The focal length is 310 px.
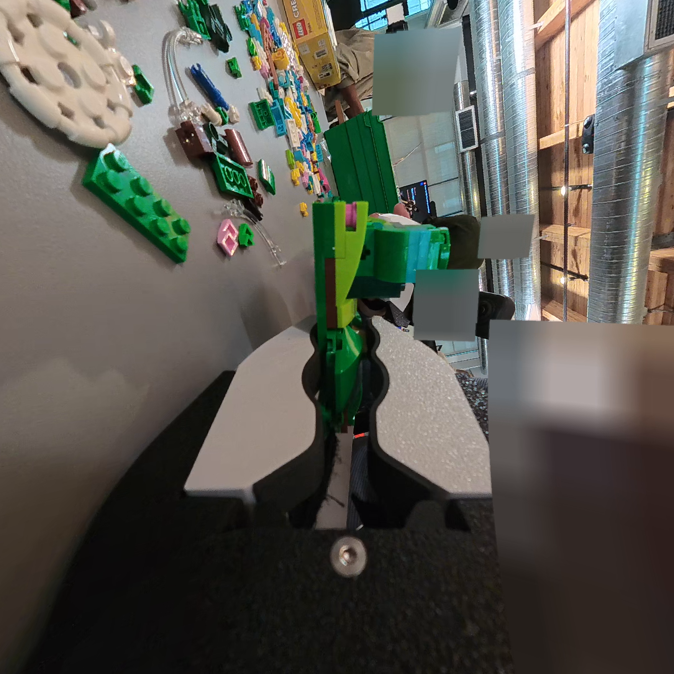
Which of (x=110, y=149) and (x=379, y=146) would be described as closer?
(x=110, y=149)

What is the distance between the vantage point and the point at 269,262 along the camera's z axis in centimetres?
19.1

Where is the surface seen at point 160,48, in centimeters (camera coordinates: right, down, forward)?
(-7.0, -11.4, 12.6)

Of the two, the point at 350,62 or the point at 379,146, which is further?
the point at 350,62

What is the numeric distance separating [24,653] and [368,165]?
0.776m

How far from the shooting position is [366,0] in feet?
15.129

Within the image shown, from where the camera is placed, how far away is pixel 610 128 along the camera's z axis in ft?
7.404

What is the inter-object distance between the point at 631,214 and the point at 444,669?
3.405m

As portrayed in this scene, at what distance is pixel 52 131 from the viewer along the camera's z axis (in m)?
0.074

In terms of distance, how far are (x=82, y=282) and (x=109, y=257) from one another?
0.012 metres

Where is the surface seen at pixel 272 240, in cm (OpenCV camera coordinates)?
(-4.2, -6.3, 20.3)

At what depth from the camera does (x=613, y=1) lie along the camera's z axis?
6.681 ft

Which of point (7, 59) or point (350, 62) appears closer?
point (7, 59)

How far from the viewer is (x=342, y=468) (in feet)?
0.799

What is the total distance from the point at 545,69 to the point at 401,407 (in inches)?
242.79

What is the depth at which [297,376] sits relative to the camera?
9.3cm

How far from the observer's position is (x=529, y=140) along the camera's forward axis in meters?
4.090

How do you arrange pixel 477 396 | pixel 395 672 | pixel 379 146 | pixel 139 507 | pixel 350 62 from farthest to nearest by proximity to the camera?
1. pixel 350 62
2. pixel 379 146
3. pixel 477 396
4. pixel 139 507
5. pixel 395 672

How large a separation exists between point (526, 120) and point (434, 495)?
5462 mm

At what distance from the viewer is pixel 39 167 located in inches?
2.71

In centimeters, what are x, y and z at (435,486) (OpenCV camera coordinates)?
(2.1, 3.1, 6.3)

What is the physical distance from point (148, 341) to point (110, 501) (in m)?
0.041

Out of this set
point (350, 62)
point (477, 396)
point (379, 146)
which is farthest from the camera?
point (350, 62)
